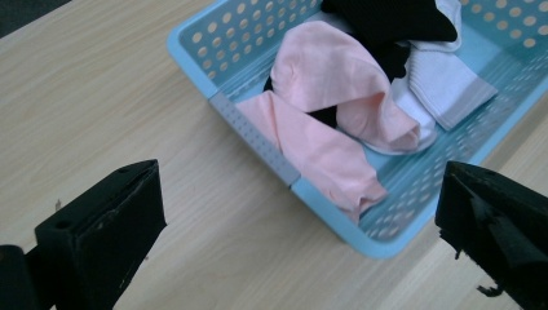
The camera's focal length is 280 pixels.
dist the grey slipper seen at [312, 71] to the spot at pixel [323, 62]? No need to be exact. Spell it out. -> Not in this picture
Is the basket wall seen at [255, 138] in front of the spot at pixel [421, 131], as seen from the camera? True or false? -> True
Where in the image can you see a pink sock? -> [323, 151]
